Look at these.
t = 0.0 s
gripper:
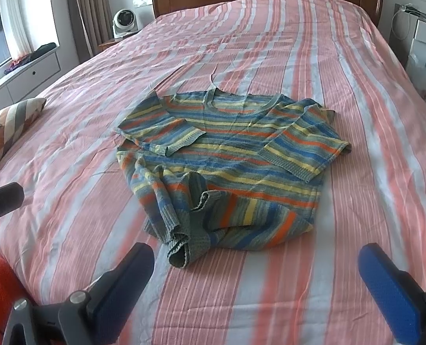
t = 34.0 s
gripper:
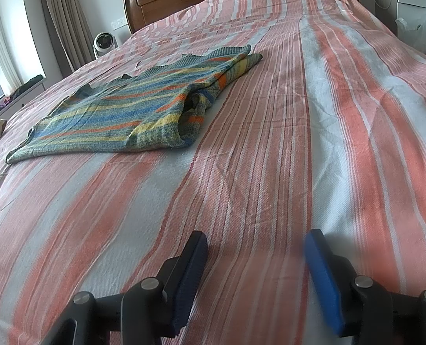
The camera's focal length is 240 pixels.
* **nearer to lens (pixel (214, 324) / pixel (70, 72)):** Pixel (214, 324).
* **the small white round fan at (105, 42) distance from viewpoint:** 1963 mm.
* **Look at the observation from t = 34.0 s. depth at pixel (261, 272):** 90 mm.
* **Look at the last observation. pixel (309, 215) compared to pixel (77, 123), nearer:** Pixel (309, 215).
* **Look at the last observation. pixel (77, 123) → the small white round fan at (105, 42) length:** 2249 mm.
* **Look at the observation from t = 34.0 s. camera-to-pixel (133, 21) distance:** 1765 mm.
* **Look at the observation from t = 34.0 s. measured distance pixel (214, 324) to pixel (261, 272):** 29 mm.
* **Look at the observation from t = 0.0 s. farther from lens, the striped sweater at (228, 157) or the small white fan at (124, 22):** The small white fan.
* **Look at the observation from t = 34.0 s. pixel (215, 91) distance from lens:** 237 mm.
